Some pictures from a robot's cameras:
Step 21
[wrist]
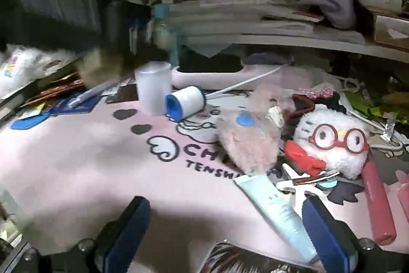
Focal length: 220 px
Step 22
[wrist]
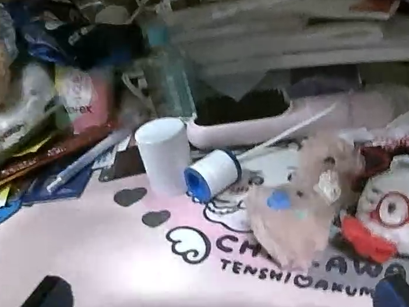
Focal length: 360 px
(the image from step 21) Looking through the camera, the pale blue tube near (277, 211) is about 5 inches away.
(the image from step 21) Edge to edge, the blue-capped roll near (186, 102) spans 1 inch.
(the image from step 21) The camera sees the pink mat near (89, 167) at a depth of 7 inches.
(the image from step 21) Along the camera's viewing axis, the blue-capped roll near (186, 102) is 9 inches out.
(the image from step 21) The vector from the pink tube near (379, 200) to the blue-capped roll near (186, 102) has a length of 8 inches.
